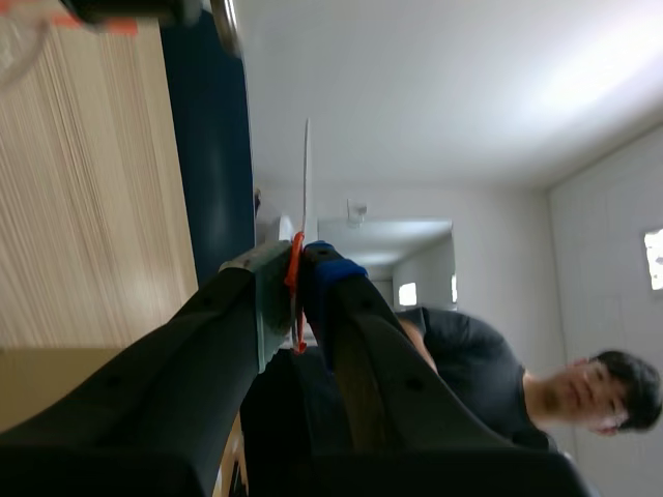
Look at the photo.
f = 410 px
the person seen at (487, 374) z-depth - 1.01 m.
measured depth of the spot at (629, 271) - 2.12 m.
the spot at (601, 133) range from camera - 2.01 m.
more distant: the spot at (411, 107) or the spot at (443, 293) - The spot at (443, 293).
estimated depth of the spot at (125, 278) - 0.36 m.
distance between the person seen at (487, 374) and the spot at (411, 107) - 1.26 m.
the spot at (304, 37) distance from viewpoint - 1.40 m.
the spot at (557, 47) depth value - 1.41 m.
